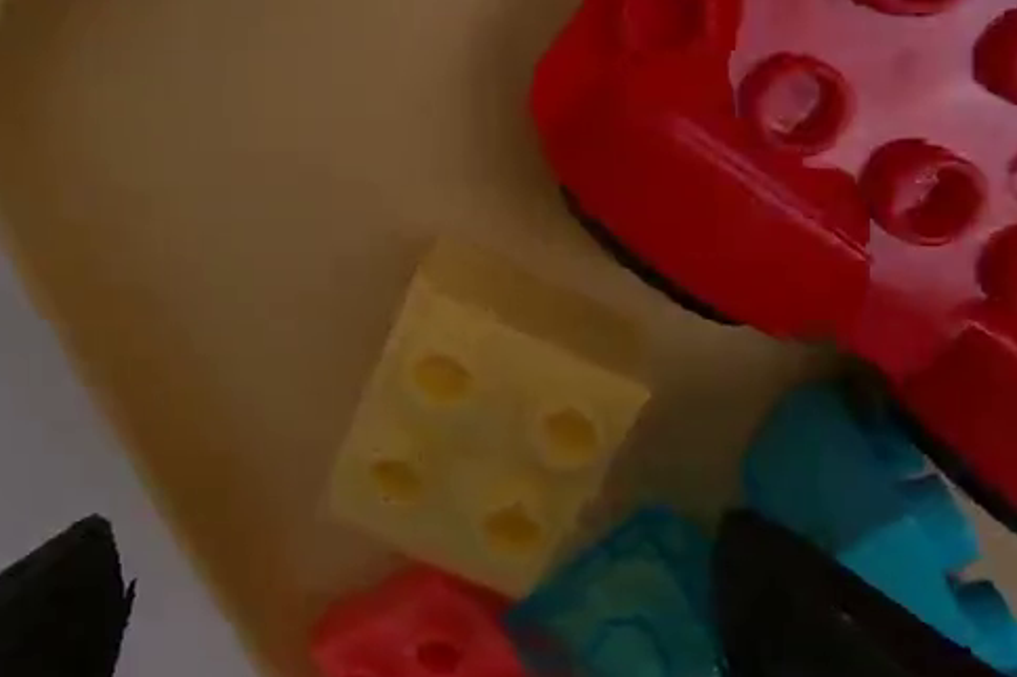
Would the pale yellow block at pixel (471, 421) go between two walls 0.02 m apart? Answer yes or no.
Answer:
no
How far from the small red block at pixel (429, 663) is the pale yellow block at pixel (471, 421)?
Answer:
about 0.050 m
Depth check: which is nearer the camera, the pale yellow block at pixel (471, 421) or the small red block at pixel (429, 663)?
Answer:
the pale yellow block
